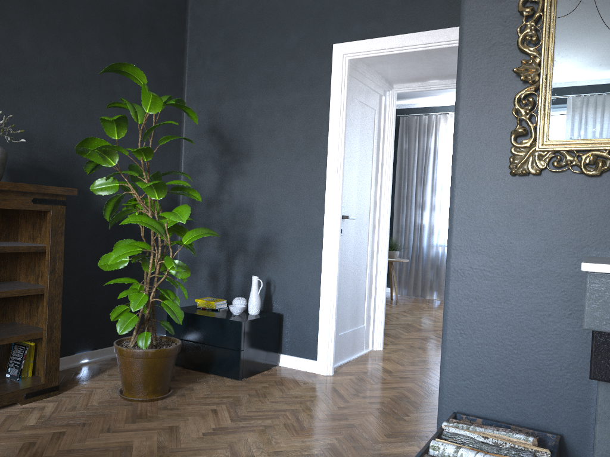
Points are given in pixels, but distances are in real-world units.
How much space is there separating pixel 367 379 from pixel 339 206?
1.19 meters

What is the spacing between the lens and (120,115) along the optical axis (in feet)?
9.91

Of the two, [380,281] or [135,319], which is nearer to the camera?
[135,319]

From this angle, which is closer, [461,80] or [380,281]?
[461,80]

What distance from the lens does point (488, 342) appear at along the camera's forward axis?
6.73 feet

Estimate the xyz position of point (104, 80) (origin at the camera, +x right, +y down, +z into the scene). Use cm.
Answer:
(-138, -108, 364)

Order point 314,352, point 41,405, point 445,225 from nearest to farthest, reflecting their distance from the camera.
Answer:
point 41,405
point 314,352
point 445,225

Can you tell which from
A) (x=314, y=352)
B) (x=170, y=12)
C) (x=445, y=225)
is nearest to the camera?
(x=314, y=352)

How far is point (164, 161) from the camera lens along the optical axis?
417 cm

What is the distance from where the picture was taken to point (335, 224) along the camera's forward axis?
11.9 ft

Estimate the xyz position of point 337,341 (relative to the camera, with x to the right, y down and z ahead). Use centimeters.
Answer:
(24, 77, 388)

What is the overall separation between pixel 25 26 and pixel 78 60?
1.25 ft

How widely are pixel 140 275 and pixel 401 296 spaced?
5.00 meters

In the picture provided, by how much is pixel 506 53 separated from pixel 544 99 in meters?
0.24

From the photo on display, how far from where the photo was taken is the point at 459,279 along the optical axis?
2106 millimetres

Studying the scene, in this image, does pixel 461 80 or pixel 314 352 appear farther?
pixel 314 352

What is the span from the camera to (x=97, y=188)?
3200 millimetres

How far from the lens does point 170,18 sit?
4139mm

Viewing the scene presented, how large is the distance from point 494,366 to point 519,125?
0.92 m

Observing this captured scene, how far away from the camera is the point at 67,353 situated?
350 centimetres

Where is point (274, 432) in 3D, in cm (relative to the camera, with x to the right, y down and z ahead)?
(-15, 96, 260)

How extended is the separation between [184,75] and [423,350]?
10.0 ft

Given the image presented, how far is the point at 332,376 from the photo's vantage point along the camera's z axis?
3.61m
